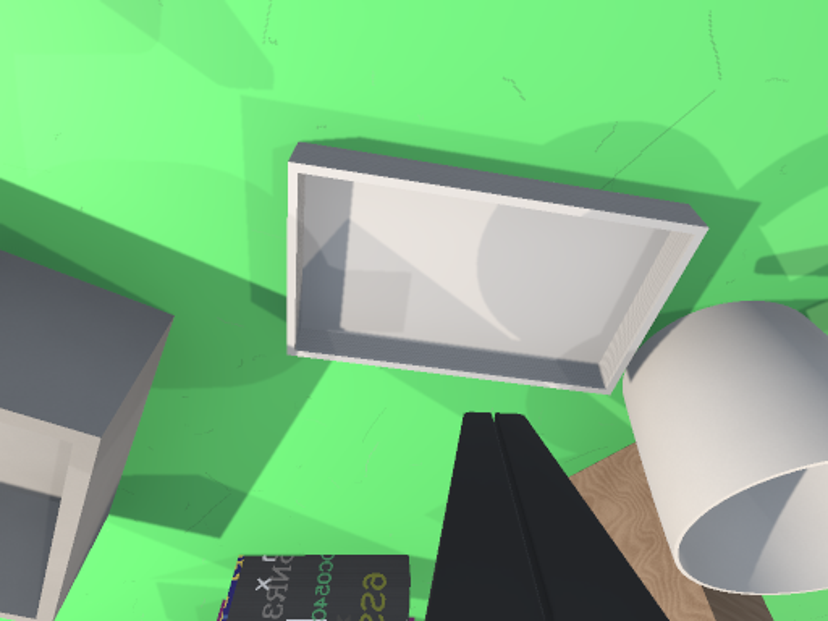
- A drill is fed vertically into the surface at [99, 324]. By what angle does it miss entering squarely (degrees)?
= 90
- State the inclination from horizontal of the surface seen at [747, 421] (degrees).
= 88
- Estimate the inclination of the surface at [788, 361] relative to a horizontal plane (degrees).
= 86
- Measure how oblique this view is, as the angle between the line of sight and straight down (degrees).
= 39
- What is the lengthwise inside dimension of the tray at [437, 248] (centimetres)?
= 10
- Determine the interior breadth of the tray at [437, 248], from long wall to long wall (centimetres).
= 6
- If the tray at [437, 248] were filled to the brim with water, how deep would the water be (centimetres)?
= 1
